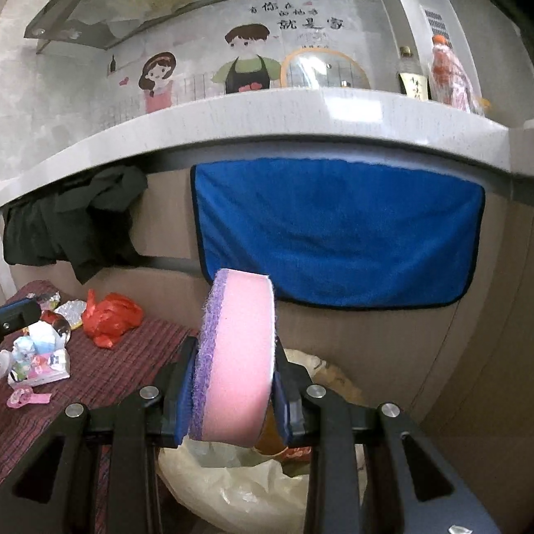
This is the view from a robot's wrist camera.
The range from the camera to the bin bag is 146mm.
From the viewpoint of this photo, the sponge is 90mm away.
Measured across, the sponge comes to 30mm.
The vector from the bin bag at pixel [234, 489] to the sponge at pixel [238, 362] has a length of 145mm.
